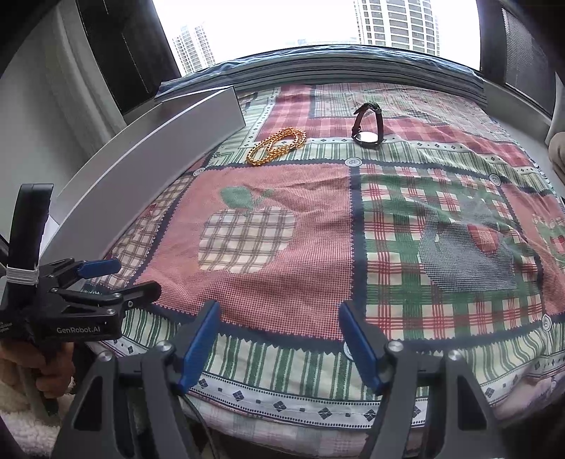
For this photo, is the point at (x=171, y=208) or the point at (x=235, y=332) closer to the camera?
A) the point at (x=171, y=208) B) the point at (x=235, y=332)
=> B)
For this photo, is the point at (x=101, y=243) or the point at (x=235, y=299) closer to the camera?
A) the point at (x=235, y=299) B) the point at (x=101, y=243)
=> A)
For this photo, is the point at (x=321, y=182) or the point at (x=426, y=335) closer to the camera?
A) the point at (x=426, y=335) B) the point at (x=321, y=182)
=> A)
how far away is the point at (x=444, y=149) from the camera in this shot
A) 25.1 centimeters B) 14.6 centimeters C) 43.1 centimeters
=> A)
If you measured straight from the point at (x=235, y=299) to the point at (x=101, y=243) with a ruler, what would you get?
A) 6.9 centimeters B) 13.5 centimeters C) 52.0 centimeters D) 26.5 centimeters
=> D)
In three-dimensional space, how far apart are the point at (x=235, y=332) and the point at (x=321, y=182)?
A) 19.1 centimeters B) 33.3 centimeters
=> A)
